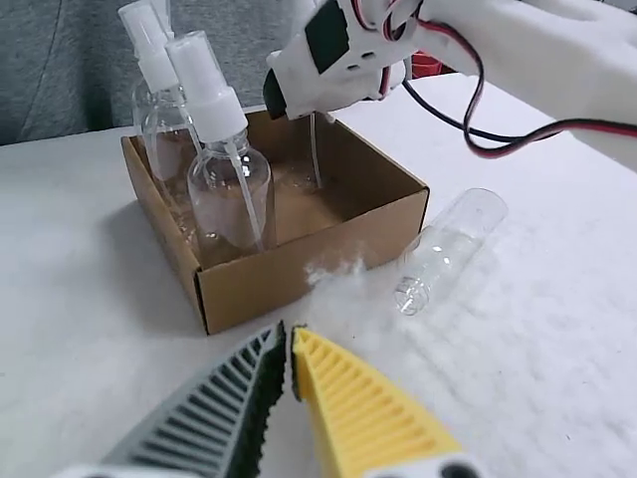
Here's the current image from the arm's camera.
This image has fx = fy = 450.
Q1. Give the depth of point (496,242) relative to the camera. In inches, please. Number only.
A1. 13

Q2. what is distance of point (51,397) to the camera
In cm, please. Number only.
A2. 22

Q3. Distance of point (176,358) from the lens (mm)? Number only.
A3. 243

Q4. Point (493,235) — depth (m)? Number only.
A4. 0.33

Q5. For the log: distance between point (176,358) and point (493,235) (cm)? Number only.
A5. 23

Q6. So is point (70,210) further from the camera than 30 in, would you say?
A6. no

